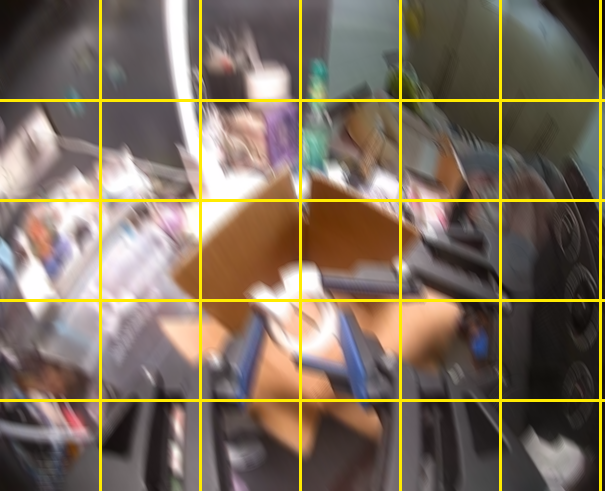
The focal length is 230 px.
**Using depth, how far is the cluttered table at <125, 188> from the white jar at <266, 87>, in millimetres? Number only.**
308

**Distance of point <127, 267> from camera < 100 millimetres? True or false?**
false

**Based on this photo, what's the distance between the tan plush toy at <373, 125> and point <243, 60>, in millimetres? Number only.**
563

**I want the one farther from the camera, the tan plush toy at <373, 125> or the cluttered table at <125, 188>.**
tan plush toy

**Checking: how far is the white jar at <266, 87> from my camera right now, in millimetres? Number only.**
347

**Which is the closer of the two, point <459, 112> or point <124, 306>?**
point <124, 306>

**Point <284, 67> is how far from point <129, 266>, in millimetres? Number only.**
462

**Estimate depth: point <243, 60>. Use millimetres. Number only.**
336

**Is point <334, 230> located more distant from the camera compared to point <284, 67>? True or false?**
false

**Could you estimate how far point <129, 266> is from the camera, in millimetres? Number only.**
233

